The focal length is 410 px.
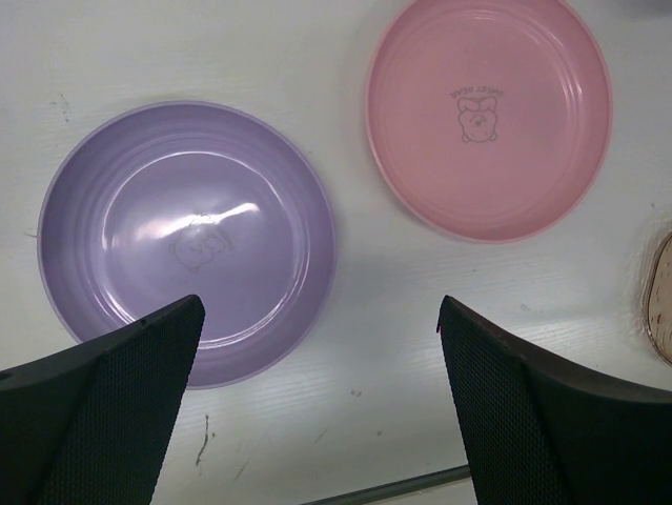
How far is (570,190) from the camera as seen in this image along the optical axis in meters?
0.342

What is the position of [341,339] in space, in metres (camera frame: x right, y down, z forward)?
(0.004, 0.068, 0.326)

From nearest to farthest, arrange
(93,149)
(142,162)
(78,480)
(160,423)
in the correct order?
(78,480) < (160,423) < (93,149) < (142,162)

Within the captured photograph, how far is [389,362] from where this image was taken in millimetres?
333

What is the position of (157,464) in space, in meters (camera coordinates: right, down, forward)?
(-0.049, 0.058, 0.111)

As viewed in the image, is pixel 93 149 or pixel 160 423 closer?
pixel 160 423

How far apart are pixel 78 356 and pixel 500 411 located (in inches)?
3.70

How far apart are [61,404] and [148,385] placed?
0.112ft

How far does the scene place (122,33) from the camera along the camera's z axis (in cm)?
28.9

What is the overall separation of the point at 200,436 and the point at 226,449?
2.3cm

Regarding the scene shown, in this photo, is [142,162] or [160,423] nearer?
[160,423]

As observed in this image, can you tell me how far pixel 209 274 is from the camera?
1.007 feet

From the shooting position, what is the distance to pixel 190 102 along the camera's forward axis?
28.2cm

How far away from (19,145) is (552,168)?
40.5cm

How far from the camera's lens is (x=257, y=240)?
0.311m

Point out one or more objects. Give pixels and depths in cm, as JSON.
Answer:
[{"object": "pink plate", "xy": [489, 116], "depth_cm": 33.2}, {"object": "lavender plate", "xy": [188, 237], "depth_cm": 30.3}]

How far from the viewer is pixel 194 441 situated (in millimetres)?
314

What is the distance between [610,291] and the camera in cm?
35.8
